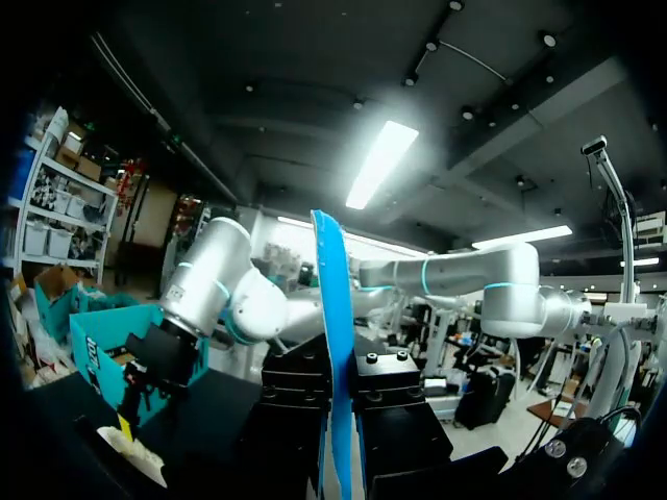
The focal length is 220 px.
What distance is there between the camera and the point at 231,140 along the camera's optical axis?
2792 millimetres

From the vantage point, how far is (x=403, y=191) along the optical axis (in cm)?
307.1

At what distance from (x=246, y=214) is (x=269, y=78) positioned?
2973 mm

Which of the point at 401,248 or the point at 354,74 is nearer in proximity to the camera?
the point at 354,74

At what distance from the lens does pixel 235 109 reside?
207.1cm

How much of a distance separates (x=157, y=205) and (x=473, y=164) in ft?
15.402

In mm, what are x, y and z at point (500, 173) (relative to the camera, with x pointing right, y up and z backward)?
(2017, 1039, -2078)

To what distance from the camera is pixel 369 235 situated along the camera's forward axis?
417.4 centimetres

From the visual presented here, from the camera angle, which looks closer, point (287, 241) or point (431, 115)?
point (431, 115)

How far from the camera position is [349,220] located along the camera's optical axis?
4.195 metres

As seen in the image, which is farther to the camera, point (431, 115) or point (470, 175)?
point (470, 175)

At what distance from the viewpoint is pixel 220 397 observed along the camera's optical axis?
476mm

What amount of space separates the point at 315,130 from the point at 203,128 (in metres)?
1.573

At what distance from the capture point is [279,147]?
2.835 metres

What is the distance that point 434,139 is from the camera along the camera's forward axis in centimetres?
198.3

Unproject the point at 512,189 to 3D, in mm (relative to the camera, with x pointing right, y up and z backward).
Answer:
(2415, 942, -2284)

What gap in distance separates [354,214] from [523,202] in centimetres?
304.7

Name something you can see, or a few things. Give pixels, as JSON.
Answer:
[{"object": "insole", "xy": [334, 313]}]
